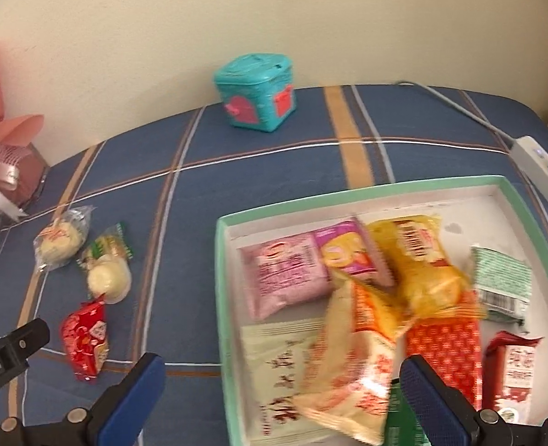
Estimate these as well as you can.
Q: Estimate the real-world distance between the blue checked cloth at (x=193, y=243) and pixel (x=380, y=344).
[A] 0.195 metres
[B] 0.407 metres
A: A
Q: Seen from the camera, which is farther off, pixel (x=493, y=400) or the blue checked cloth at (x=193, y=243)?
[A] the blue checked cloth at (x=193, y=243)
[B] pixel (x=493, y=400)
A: A
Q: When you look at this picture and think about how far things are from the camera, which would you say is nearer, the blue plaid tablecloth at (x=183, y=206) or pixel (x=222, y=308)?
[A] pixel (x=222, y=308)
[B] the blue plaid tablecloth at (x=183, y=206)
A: A
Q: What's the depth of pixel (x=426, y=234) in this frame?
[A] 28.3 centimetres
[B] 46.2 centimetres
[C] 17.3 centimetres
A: C
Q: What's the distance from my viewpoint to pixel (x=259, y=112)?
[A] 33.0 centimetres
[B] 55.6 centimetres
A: A
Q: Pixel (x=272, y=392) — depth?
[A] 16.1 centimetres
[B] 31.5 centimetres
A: A
